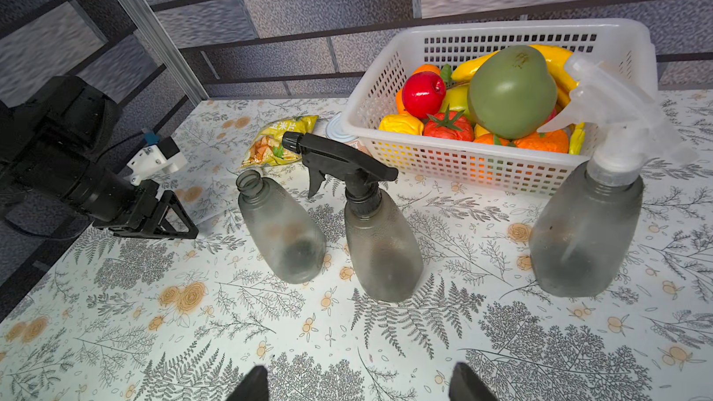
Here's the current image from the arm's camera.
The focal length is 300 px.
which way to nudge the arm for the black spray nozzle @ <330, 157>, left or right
left

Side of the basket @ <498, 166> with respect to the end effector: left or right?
right

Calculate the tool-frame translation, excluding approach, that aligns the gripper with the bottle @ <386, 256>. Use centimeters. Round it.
right by 3 centimeters; down by 8 centimeters

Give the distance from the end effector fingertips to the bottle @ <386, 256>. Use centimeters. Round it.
about 20 centimeters

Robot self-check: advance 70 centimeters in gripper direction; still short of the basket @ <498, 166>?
no

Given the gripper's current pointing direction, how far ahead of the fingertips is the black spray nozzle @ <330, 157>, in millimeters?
about 163 millimeters

